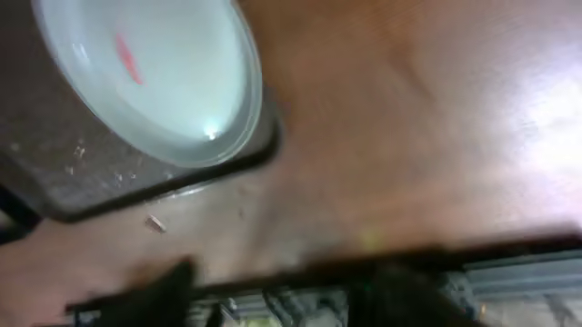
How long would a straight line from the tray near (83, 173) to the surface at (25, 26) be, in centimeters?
16.8 centimeters

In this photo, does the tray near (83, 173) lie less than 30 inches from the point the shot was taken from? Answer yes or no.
Yes

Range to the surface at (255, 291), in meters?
0.418 meters

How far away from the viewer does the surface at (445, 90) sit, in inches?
8.4 inches

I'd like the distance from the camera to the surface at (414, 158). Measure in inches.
9.8 inches

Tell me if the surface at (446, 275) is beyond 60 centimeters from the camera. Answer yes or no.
No

